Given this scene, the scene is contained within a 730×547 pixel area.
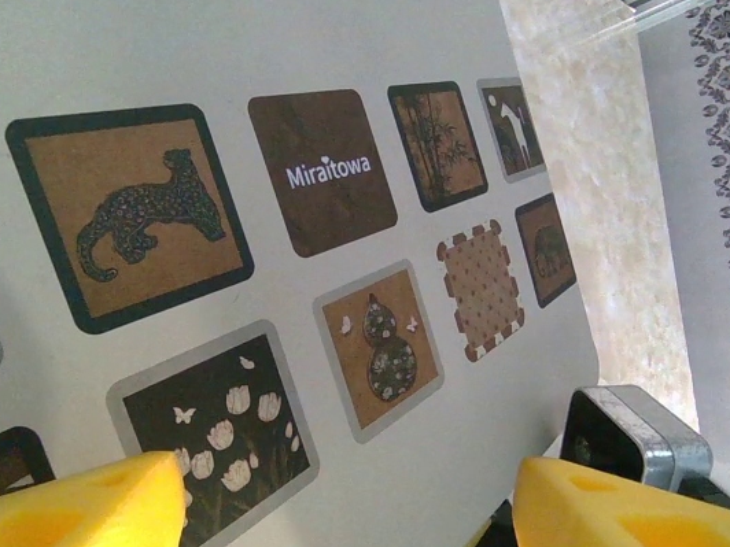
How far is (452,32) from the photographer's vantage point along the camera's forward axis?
188 mm

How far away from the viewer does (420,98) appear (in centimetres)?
17.0

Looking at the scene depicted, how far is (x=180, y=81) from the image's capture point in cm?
11.2

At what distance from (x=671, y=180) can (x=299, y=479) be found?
0.687 m

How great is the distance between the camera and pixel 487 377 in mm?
174

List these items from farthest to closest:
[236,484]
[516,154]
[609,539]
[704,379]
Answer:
1. [704,379]
2. [516,154]
3. [236,484]
4. [609,539]

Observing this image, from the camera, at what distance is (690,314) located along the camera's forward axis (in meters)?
0.651

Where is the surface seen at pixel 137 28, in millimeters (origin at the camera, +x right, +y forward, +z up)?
(-46, 108, 50)

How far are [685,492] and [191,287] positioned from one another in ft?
0.486

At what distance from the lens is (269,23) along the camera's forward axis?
0.433 feet

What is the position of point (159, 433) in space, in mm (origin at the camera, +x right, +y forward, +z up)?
(-38, 99, -30)

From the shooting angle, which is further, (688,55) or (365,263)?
(688,55)

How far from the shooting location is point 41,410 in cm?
8.6

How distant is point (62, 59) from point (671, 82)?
733mm

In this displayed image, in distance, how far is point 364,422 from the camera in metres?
0.135

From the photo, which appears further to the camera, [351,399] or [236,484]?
[351,399]

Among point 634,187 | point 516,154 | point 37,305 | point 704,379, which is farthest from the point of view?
point 704,379

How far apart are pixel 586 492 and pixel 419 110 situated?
0.405 feet

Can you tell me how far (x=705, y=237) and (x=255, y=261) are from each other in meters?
0.671

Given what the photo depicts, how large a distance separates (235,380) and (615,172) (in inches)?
19.65

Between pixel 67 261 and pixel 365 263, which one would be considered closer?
pixel 67 261

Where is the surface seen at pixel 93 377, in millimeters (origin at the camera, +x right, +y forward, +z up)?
(-48, 92, -18)

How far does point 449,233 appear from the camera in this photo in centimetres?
17.1
